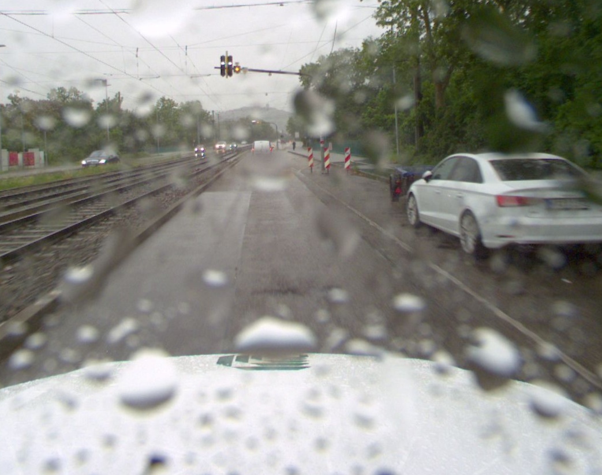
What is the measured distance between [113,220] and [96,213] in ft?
6.39

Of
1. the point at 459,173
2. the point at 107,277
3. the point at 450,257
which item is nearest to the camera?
the point at 107,277

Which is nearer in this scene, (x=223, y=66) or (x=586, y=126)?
(x=586, y=126)

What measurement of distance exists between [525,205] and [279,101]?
81.7 feet

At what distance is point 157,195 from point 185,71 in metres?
15.2

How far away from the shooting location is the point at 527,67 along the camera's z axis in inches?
659

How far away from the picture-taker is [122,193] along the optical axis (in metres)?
18.0

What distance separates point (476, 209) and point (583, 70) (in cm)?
967

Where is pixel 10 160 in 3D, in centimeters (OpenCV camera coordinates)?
(-2217, -570, 4039)

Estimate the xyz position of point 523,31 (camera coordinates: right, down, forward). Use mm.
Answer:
(8530, -7918, 21464)

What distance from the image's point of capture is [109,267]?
6.90 m

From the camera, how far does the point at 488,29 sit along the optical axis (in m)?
21.7

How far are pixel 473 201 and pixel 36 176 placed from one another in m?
21.2

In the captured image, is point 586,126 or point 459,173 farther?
point 586,126

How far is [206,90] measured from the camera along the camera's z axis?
30.1 meters

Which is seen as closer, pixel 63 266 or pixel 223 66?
pixel 63 266

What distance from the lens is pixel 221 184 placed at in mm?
20483

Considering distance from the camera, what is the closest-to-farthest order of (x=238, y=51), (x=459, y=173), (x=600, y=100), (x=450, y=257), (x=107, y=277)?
(x=107, y=277)
(x=450, y=257)
(x=459, y=173)
(x=600, y=100)
(x=238, y=51)

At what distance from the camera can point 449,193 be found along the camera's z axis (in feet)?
27.5

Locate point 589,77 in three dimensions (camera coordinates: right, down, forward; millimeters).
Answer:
(7439, -4188, 14796)

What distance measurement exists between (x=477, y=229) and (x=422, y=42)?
1892 cm

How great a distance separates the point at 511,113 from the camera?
63.1ft

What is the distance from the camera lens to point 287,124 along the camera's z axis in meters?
27.2
